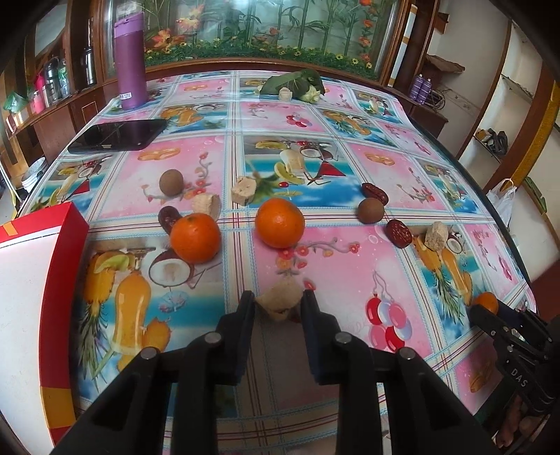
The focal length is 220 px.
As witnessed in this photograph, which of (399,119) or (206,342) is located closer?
(206,342)

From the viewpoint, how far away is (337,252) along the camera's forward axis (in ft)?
0.526

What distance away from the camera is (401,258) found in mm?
166

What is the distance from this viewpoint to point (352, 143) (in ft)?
0.904

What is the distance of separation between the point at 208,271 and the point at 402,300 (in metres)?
0.144

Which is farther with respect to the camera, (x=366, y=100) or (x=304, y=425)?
(x=366, y=100)

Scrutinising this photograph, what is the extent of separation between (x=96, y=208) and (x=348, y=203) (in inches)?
9.75

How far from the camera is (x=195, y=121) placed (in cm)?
26.3

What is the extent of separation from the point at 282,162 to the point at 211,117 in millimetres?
156

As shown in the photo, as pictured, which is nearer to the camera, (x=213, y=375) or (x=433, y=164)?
(x=213, y=375)

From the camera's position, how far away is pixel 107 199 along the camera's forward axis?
6.33 inches

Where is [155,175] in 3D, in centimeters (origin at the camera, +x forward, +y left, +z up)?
(18.6, 12.3, 6.7)

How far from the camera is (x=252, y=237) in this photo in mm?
158

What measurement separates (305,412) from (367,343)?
2.34 inches

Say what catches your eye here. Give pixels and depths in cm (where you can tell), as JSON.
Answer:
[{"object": "purple bottle", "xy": [129, 61]}, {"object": "black tablet", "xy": [119, 135], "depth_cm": 21.2}, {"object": "brown longan", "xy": [170, 181], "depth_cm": 16.2}, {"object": "tabletop", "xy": [349, 265], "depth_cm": 15.5}, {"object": "red box", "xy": [53, 279]}]

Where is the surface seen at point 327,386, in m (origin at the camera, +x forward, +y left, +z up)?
(0.101, -0.029, -0.084)

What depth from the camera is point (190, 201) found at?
6.75 inches

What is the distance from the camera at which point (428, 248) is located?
0.589ft
